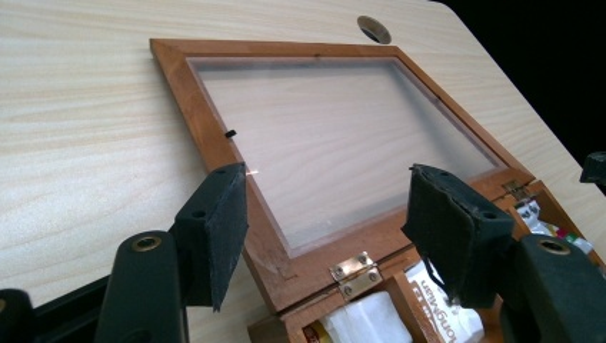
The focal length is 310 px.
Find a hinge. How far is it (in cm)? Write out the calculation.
Position in the image: (356, 275)
Endpoints: (349, 259), (364, 290)
Span in pixels = √((364 − 349)² + (290 − 259)²) = 34 px
Physical span ≈ 1.5 cm
Distance from the camera = focal length × physical span / span in pixels = 310 × 1.5 / 34 = 13.7 cm
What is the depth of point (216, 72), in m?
0.238
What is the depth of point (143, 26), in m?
0.230
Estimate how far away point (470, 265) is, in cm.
7.1
